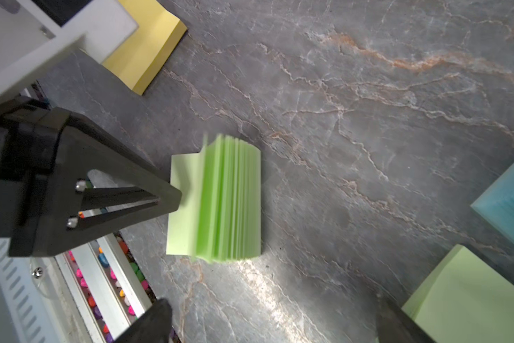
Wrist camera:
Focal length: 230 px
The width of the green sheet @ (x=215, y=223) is 57 millimeters.
